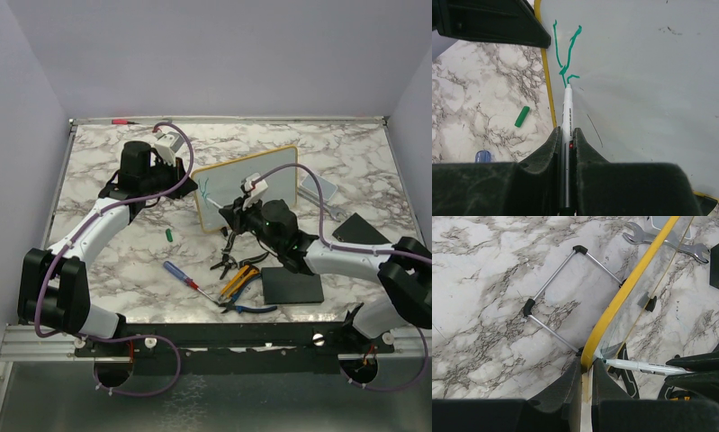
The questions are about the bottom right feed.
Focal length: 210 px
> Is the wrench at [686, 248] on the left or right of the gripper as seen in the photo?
Right
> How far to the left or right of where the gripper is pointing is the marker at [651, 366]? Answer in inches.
Right by 2 in
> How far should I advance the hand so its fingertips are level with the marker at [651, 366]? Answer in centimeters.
2 cm
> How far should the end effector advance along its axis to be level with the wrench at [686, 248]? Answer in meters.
0.36 m
